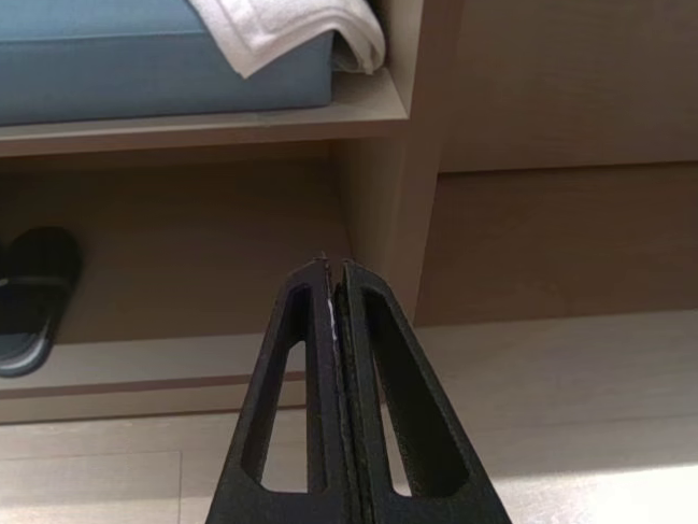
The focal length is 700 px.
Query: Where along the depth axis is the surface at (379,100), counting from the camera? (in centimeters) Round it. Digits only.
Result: 71
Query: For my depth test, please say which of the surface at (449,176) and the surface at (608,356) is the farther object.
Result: surface at (449,176)
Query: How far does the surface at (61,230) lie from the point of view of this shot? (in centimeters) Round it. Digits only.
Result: 104
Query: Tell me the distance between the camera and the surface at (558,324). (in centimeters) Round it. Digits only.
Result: 109
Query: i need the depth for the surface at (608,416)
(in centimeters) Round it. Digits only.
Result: 96
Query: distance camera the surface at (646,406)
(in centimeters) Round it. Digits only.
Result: 98
